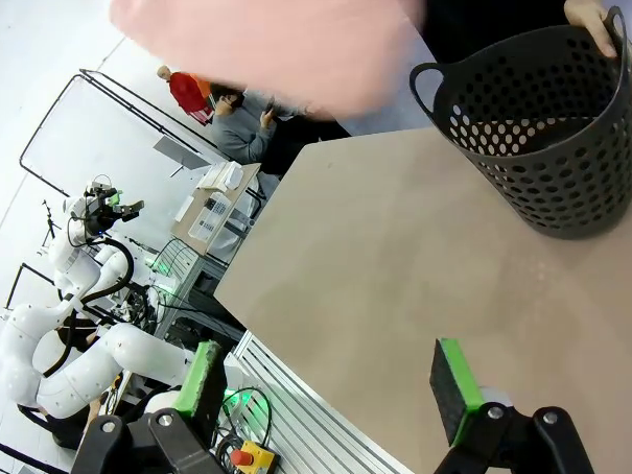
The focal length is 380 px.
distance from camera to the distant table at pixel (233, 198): 221 centimeters
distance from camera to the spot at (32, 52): 257 centimeters
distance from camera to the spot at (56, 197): 297 centimeters
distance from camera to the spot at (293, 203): 110 centimeters
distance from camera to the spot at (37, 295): 291 centimeters
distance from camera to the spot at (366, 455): 62 centimeters
